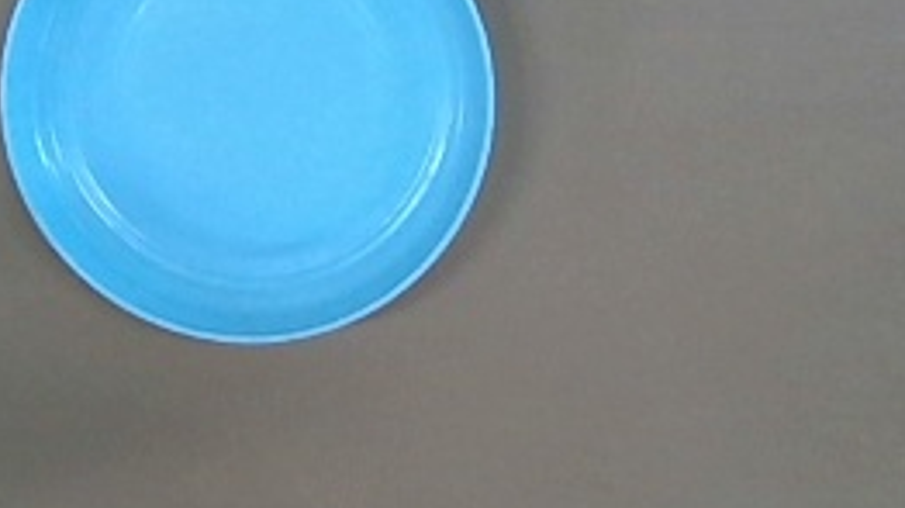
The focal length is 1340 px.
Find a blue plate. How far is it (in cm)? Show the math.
Location: (246, 84)
Edges: (1, 98), (492, 98)
Span in pixels = 492 - 1 = 491 px
Real span ≈ 19.7 cm
Depth = focal length * real span / span in pixels = 1340 * 19.7 / 491 = 53.8 cm
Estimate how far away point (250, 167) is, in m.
0.557
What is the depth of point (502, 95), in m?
0.557
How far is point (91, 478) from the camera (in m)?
0.579
